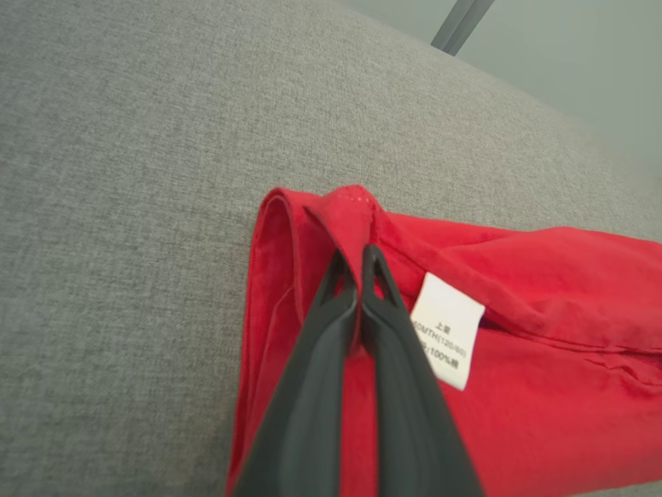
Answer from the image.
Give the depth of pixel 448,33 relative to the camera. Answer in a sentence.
Pixel 448,33 sits about 23.7 in away.
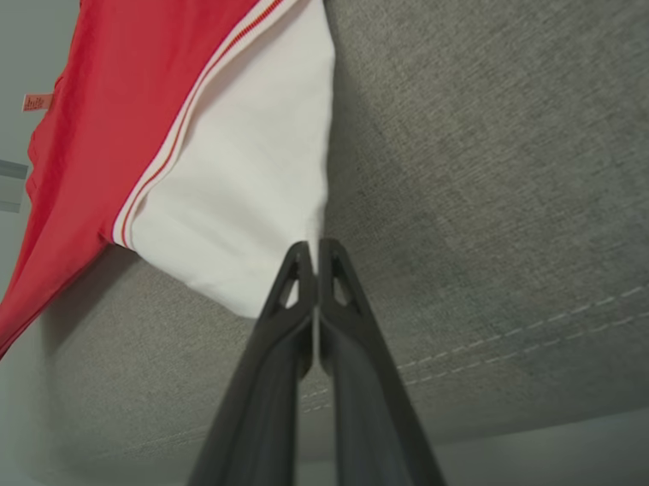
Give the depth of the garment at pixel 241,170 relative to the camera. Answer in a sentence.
The garment at pixel 241,170 sits about 6.3 in away.
